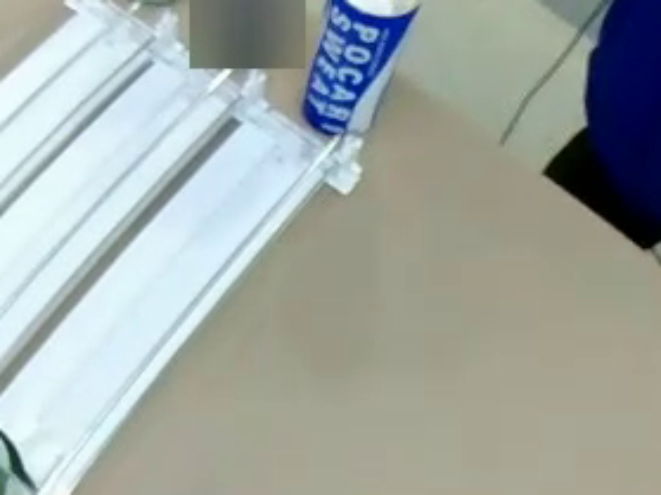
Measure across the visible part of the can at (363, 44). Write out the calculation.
True span ≈ 4.7 cm
Opposite edges: (321, 34), (399, 54)
Span in the image = √((399 - 321)² + (54 - 34)²) = 81 px
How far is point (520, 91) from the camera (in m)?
1.72
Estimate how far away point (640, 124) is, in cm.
73.7
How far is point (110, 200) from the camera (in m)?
0.51
